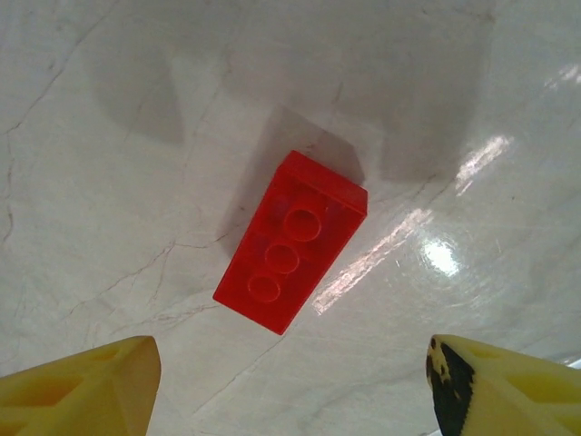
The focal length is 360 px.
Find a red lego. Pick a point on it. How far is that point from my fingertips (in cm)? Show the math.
Where the fingertips would meet: pixel (291, 353), depth ~ 9.3 cm
Red lego: pixel (311, 211), depth ~ 11.6 cm
Forward = object depth - fingertip depth = 11.6 - 9.3 = 2.3 cm
Right of the fingertips ~ 0.7 cm
Down from the fingertips ~ -3.8 cm
Total distance = sqrt(forward**2 + right**2 + down**2) = sqrt(2.3**2 + 0.7**2 + (-3.8)**2) = 4.5 cm
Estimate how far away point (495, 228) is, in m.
0.129
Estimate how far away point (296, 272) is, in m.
0.129
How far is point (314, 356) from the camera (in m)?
0.176
